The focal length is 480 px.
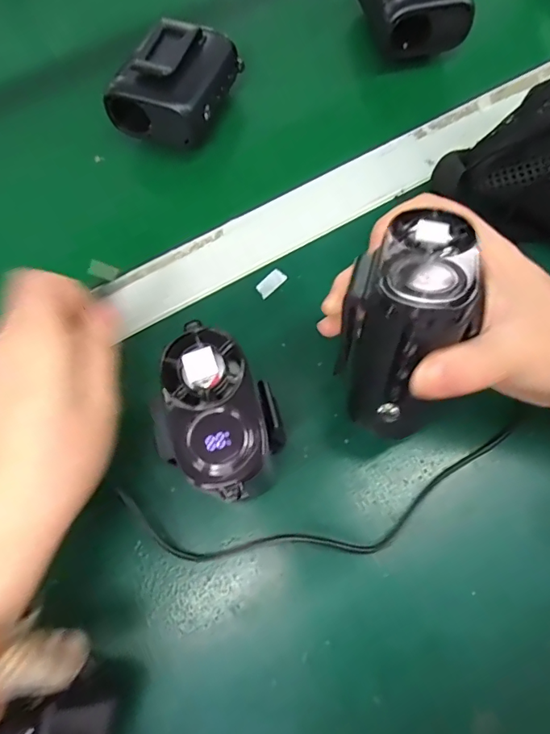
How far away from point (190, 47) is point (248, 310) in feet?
0.603

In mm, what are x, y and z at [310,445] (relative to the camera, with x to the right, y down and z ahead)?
(20, 44, 266)

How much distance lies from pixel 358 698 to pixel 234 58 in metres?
0.396

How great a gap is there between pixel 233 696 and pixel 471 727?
4.36 inches

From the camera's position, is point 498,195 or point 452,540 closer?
point 452,540

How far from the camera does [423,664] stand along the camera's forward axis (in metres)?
0.229

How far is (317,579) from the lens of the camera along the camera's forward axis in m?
0.244

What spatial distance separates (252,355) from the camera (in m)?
0.282

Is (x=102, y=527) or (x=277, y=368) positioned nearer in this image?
(x=102, y=527)

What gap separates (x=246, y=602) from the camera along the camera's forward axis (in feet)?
0.786

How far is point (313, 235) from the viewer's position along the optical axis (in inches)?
12.19

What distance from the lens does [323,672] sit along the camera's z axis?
0.227 metres

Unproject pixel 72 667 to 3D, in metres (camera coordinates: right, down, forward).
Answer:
(-0.077, 0.115, 0.182)

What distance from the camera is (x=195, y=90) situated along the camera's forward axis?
0.316m

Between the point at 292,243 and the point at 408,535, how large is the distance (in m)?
0.187

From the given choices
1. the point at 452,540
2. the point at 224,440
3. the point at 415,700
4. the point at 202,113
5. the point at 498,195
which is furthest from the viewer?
the point at 202,113

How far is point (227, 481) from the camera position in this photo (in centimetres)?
18.1

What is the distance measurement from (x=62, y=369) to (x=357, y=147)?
2.479 ft

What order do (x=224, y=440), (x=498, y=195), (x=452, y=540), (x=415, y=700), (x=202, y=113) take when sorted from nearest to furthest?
(x=224, y=440) < (x=415, y=700) < (x=452, y=540) < (x=498, y=195) < (x=202, y=113)

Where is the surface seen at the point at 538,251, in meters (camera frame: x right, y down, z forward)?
(0.165, -0.073, 0.299)

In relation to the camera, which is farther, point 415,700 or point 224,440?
point 415,700

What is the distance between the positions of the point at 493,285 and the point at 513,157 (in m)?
0.121

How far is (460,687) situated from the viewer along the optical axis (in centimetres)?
22.6
